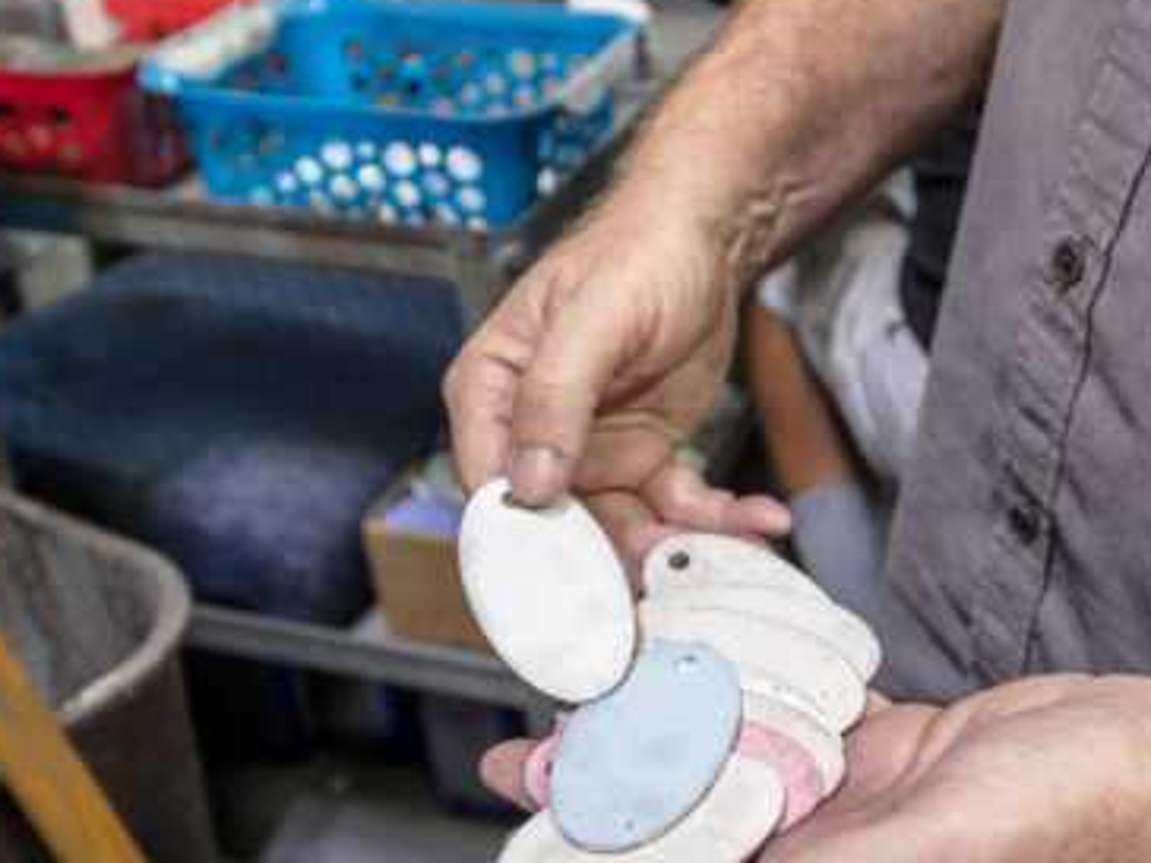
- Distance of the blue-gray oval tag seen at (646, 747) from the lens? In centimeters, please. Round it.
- Relative to the camera, the blue-gray oval tag seen at (646, 747) sits at a depth of 69 cm.
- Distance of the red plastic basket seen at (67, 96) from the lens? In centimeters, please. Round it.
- Relative to the camera, the red plastic basket seen at (67, 96) sits at a depth of 105 cm.
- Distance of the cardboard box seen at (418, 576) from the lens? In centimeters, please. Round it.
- Relative to the camera, the cardboard box seen at (418, 576) sits at a depth of 108 cm.
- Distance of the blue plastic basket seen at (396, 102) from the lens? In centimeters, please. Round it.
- Relative to the camera, the blue plastic basket seen at (396, 102) sits at a depth of 113 cm.
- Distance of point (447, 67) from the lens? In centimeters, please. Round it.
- Relative to the camera, point (447, 67) sits at a depth of 112 cm.
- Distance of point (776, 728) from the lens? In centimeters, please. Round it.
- Relative to the camera, point (776, 728) sits at a depth of 70 cm.
